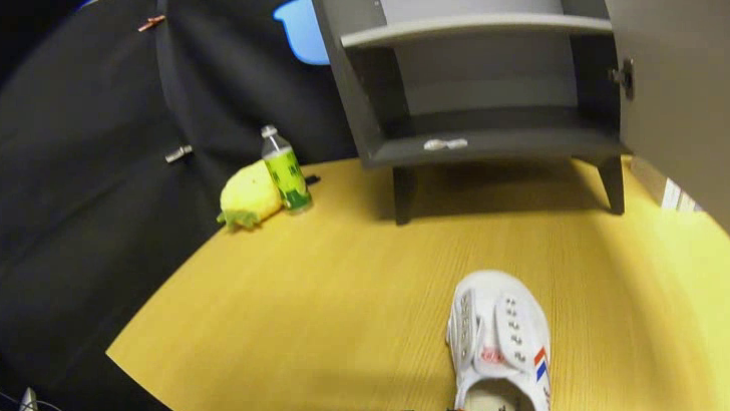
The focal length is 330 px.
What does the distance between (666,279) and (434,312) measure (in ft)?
0.943

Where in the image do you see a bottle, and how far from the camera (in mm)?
(286, 169), 624 mm

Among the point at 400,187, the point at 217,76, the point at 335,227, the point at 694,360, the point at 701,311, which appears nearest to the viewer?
the point at 694,360

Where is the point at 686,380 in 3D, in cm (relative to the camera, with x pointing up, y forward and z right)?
(-16.1, 14.3, 28.5)

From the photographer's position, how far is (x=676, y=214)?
0.341m

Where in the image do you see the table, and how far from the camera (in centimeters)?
(299, 325), 38.2 centimeters

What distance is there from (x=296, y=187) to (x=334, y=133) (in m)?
0.340

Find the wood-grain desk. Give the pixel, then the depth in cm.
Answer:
(339, 305), 39.3 cm

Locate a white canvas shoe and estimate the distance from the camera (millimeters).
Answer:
(500,355), 189 millimeters

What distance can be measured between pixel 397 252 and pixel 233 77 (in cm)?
83.3

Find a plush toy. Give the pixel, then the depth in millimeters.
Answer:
(249,196), 666 millimeters

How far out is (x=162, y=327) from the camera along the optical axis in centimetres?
47.9

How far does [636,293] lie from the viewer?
256mm

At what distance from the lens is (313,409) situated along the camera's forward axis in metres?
0.262

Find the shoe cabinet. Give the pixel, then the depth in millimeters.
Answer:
(479, 53), 558 millimeters

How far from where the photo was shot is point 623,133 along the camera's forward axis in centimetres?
31.9

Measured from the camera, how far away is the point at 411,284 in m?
0.387

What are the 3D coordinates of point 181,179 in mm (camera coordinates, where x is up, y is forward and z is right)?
(137, 1009, -630)

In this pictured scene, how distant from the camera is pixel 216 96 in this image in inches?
36.71

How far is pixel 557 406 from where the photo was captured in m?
0.188

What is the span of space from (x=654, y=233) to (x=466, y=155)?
0.961ft

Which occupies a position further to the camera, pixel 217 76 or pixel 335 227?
pixel 217 76
